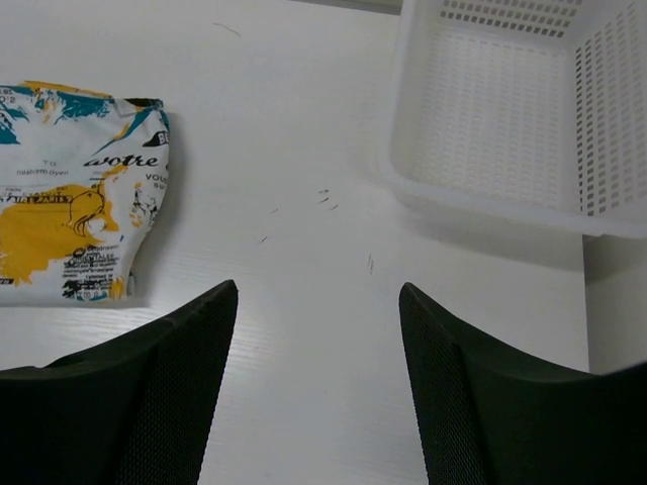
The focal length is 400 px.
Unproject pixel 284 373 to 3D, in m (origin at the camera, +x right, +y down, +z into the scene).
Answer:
(-0.047, 0.131, 0.388)

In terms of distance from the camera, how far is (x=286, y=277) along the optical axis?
42.0 cm

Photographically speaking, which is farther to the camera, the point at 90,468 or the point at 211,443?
the point at 211,443

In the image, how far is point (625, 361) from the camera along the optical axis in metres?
0.400

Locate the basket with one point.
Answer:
[485, 196]

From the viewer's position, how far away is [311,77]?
512mm

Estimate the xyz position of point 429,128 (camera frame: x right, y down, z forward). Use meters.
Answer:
(0.118, -0.135, 0.483)

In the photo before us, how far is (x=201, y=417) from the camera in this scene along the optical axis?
0.111m

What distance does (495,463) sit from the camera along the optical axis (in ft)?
0.220

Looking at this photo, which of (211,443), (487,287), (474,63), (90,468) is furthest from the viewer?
(474,63)

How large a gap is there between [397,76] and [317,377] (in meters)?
0.303

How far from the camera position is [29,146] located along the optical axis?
402 millimetres

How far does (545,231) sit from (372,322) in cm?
22.5

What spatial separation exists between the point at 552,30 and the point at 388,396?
51.2 centimetres

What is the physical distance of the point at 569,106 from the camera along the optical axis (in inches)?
19.63

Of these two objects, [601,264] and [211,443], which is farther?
[601,264]

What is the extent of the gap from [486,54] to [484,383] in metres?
0.561

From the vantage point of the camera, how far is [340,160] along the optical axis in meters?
0.470
